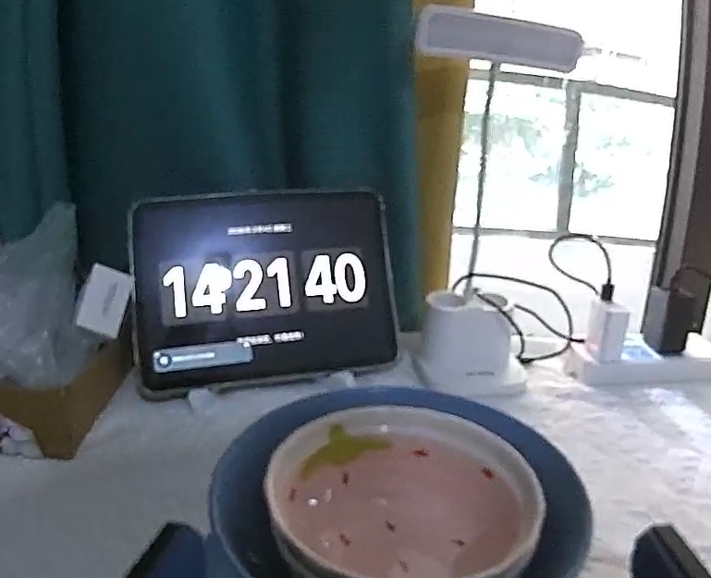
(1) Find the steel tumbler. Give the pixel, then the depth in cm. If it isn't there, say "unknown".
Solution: unknown
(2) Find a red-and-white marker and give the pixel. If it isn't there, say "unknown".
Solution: unknown
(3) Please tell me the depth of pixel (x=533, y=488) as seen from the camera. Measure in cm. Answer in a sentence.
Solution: Looking through the camera, pixel (x=533, y=488) is about 23.4 centimeters away.
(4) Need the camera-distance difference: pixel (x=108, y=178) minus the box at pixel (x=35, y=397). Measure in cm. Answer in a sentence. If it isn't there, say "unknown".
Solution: The front-to-back separation from the box at pixel (x=35, y=397) back to pixel (x=108, y=178) is 18.0 centimeters.
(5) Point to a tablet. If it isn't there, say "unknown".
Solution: (x=263, y=293)
